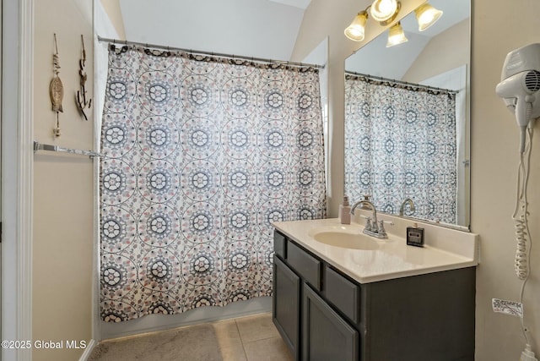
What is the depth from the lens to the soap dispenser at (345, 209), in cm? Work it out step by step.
Opposite edges: (345, 194), (345, 224)
Physical size across the line of sight ~ 21.3 cm
Size in the image = 224 - 194 = 30 px
Focal length ~ 250 px
Distance = focal length * physical size / size in the image = 250 * 21.3 / 30 = 177.5 cm
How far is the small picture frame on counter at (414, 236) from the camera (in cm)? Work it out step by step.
Opposite edges: (416, 226), (416, 246)
Physical size across the line of sight ~ 10.4 cm
Size in the image = 246 - 226 = 20 px
Distance = focal length * physical size / size in the image = 250 * 10.4 / 20 = 130.0 cm
